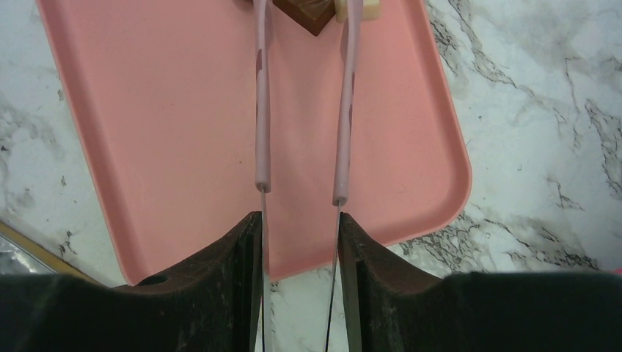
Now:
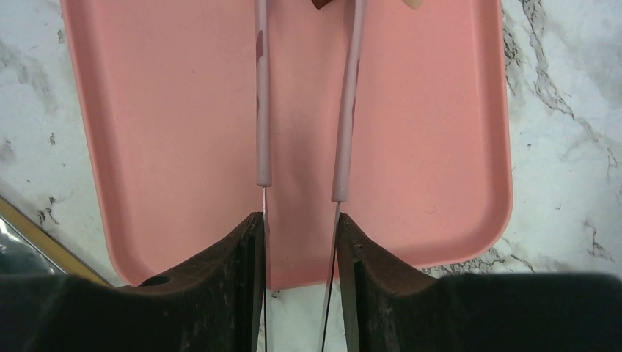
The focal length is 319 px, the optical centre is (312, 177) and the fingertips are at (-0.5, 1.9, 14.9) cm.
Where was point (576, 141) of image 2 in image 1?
[523, 106]
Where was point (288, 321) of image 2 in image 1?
[288, 312]
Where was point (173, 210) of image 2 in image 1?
[173, 224]
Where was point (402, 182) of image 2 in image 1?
[370, 168]
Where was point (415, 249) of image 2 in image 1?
[393, 226]
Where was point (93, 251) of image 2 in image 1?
[109, 273]
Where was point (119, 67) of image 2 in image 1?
[111, 111]
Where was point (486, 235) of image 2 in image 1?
[454, 204]
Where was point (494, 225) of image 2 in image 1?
[459, 195]
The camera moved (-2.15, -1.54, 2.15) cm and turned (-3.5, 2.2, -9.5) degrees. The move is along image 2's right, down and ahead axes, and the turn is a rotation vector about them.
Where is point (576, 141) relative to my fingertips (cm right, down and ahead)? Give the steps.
Match in image 1: (523, 106)
Lens distortion: small
Corrected for the turn = (523, 106) rotated by (3.5, -2.2, 9.5) degrees = (518, 122)
Shift in x = 518 − 576 = -58 px
Pixels from centre = 518 − 312 = 206 px
Depth = (focal length × move right − pixels from centre × move ahead) / shift = (319 × (-2.15) − 206 × 2.15) / (-58) = (-685.85 − 442.9) / (-58) = -1128.75 / (-58) = 19.5 cm
Right of the camera ≈ 16.4 cm
Down from the camera ≈ -2.3 cm
From the fingertips = (right, down, depth) − fingertips = (16.4, -2.3, 19.5) − (-0.5, 1.9, 14.9) = (16.9, -4.2, 4.6) cm
Between the fingers? no
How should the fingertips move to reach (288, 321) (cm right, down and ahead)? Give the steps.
Match in image 1: (288, 312)
Lens distortion: small
Corrected for the turn = (288, 312) rotated by (3.5, -2.2, 9.5) degrees = (256, 284)
Shift in y = 284 − 321 = -37 px
Pixels from centre = 284 − 177 = 107 px
Depth = (focal length × move down − pixels from centre × move ahead) / shift = (319 × (-1.54) − 107 × 2.15) / (-37) = (-491.26 − 230.05) / (-37) = -721.31 / (-37) = 19.5 cm
Right of the camera = (x − centre x) × depth / focal length = (288 − 312) × 19.5 / 319 = -1.5 cm
Down from the camera = (y − centre y) × depth / focal length = (321 − 177) × 19.5 / 319 = 8.8 cm
From the fingertips = (right, down, depth) − fingertips = (-1.5, 8.8, 19.5) − (-0.5, 1.9, 14.9) = (-1.0, 6.9, 4.6) cm
Between the fingers? no
